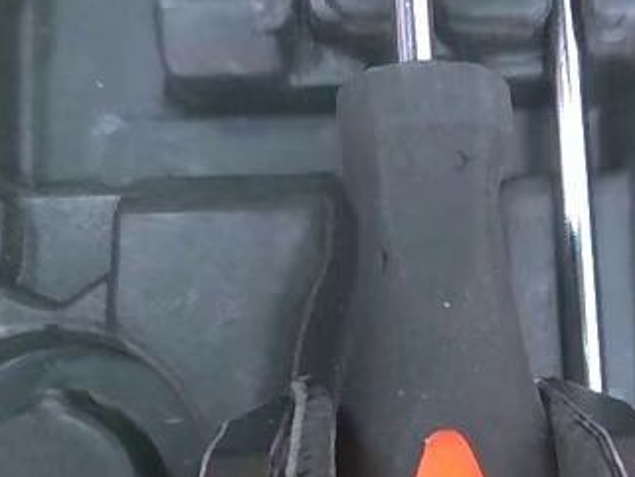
Checking: how far is the screwdriver located at (424,206) from my camera right now? No need to be exact. Answer: Depth: 86mm.
How far does the camera sit from the point at (145,272)? No need to be exact. Answer: I'd say 123mm.
In this image, is the point at (384,129) over 40mm away from the camera? Answer: yes
Give me the depth of the point at (366,151). No need to be exact. Answer: About 93mm.
I'd like the distance from the camera to the point at (582,264). No need to be exact. Answer: Around 117mm.
